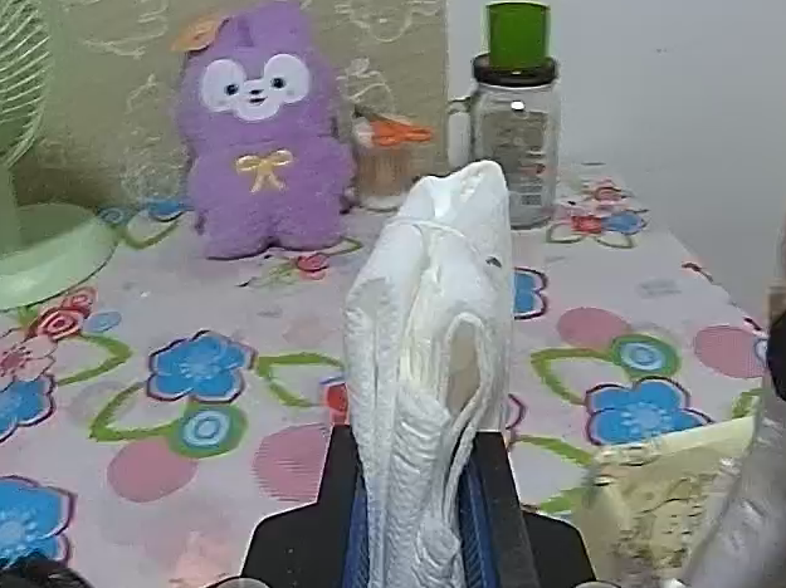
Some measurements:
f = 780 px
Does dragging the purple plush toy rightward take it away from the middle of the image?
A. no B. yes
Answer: A
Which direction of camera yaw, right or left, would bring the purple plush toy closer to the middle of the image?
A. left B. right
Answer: A
